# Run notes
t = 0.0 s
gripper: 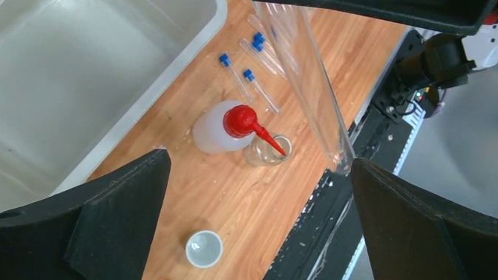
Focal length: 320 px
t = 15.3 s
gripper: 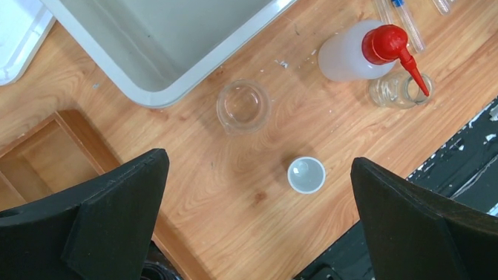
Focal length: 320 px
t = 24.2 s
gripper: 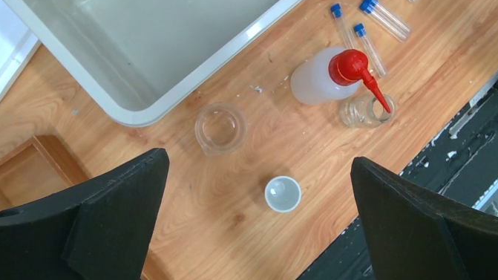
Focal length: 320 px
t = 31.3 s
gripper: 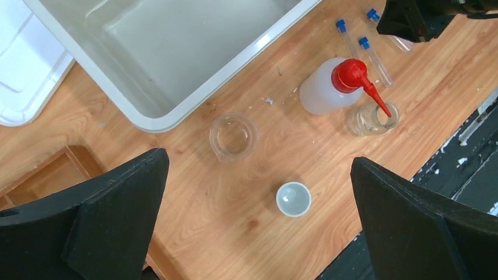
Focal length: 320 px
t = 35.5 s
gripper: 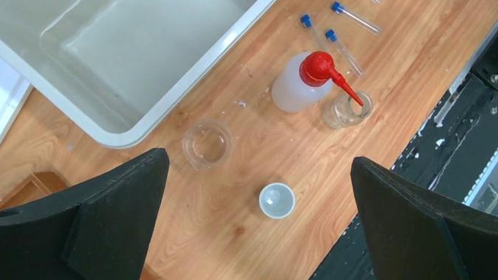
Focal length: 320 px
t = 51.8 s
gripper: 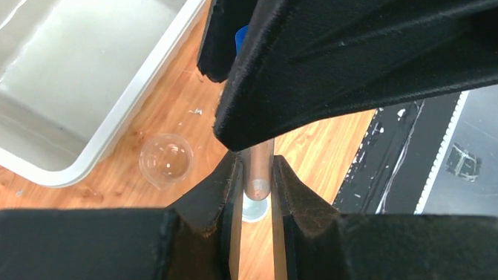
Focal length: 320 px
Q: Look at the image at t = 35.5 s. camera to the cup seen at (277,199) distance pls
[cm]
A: 41.5 cm
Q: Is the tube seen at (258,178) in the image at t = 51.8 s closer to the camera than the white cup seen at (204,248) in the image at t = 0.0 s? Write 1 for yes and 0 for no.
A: 1
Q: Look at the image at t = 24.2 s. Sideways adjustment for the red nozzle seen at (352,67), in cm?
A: right 8.4 cm
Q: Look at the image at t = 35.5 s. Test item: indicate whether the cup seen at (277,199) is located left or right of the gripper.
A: right
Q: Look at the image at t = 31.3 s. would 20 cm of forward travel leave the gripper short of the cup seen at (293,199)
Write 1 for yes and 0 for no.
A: 0
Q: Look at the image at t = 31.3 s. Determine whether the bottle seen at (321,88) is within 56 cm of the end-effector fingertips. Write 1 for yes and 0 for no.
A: 1
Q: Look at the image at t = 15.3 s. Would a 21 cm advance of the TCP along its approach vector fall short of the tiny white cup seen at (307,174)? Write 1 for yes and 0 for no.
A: 0
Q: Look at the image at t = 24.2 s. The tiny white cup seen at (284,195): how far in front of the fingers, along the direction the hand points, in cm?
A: 10.6 cm
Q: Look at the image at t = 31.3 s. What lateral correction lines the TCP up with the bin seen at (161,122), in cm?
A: left 9.3 cm
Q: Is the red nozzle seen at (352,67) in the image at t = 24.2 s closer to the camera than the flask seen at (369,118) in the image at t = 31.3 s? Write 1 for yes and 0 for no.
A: 1
